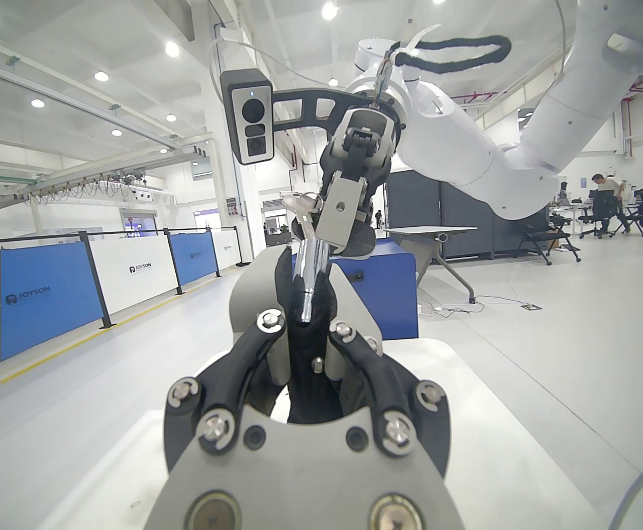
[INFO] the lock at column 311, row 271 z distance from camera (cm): 12
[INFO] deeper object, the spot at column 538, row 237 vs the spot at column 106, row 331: spot at column 538, row 237
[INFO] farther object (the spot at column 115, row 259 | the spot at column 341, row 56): spot at column 341, row 56
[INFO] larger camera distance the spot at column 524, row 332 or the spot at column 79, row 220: spot at column 79, row 220
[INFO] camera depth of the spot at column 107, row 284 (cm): 301
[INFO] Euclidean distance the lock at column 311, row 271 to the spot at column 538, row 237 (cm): 487
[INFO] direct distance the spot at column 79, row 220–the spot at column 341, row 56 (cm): 626
